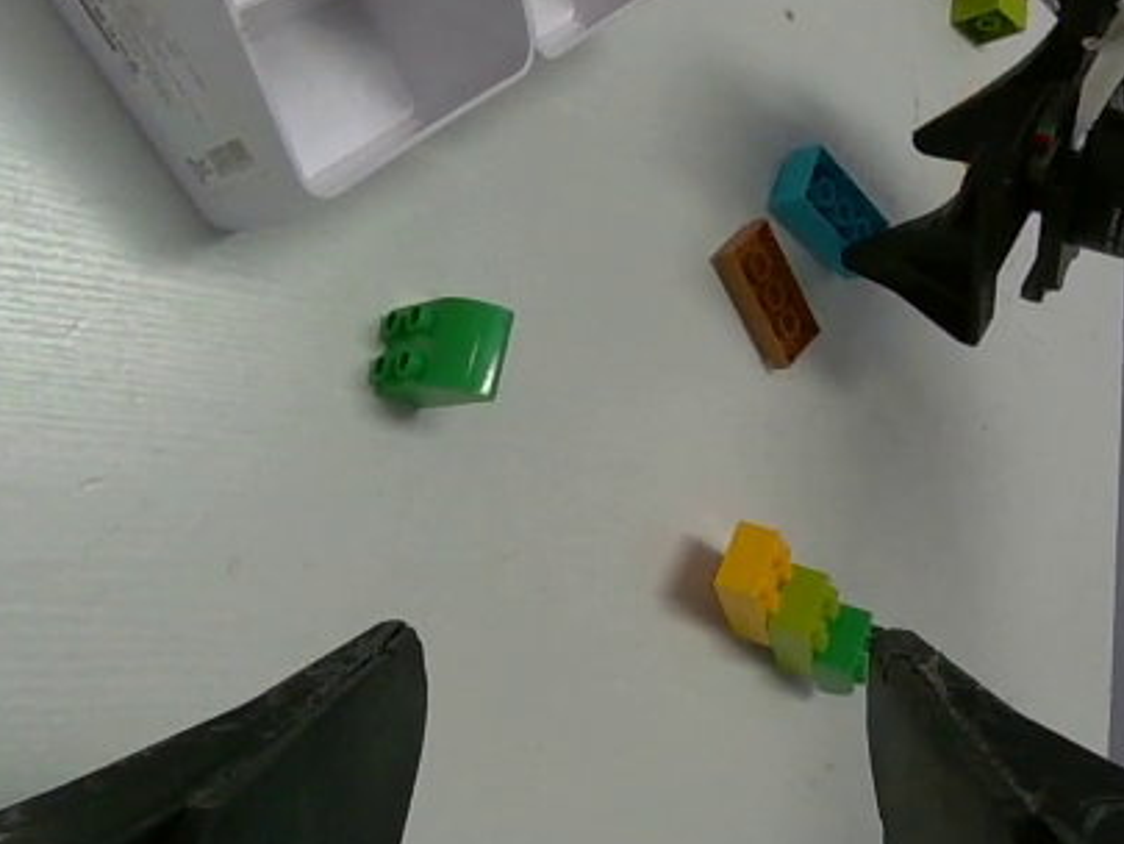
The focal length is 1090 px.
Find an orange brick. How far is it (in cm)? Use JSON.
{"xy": [753, 270], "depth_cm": 50.0}
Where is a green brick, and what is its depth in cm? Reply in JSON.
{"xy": [445, 345], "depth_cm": 36.2}
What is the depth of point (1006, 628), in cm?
69.0
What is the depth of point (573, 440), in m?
0.45
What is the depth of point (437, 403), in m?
0.38
